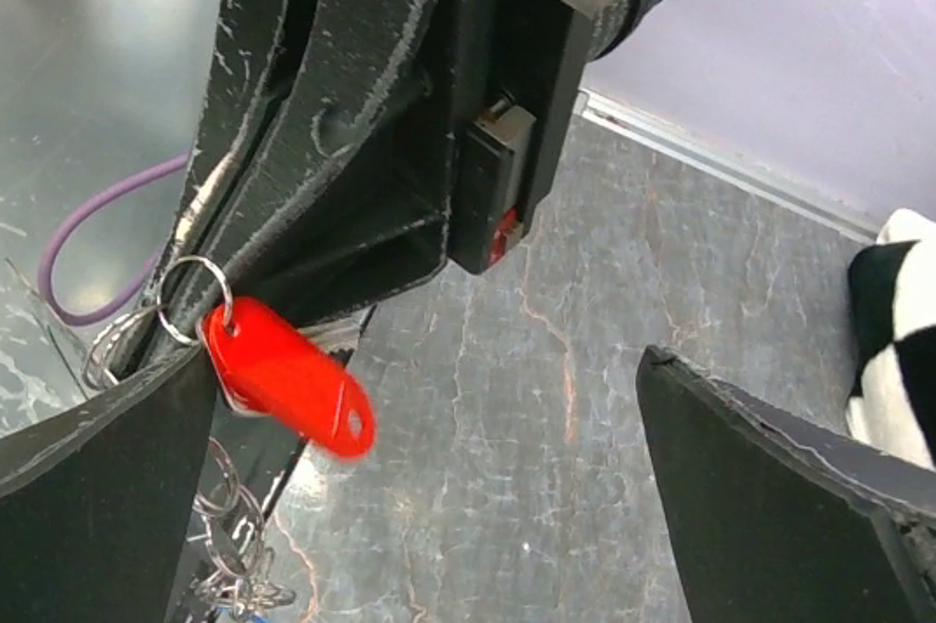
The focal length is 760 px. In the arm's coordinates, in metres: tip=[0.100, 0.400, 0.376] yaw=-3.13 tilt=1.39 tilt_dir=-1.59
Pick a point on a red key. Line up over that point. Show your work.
Red key: pixel (290, 381)
Where the gripper would land: (313, 582)
Error right in the picture ≈ -0.025 m
Error up in the picture ≈ -0.001 m
Picture right, in the arm's axes = (cos(yaw), sin(yaw)) = (cos(-3.13), sin(-3.13)) = (-1.000, -0.012)
Picture up, in the arm's axes = (-sin(yaw), cos(yaw)) = (0.012, -1.000)
Move = error right · picture right + error up · picture up = -0.025 · (-1.000, -0.012) + (-0.001) · (0.012, -1.000) = (0.025, 0.001) m
Goal = tip + move = (0.100, 0.400) + (0.025, 0.001) = (0.125, 0.401) m
Distance to move = √(0.025² + 0.001²) = 0.025 m
Already lined up (within 0.02 m)? 0.025 ≥ 0.02, so no
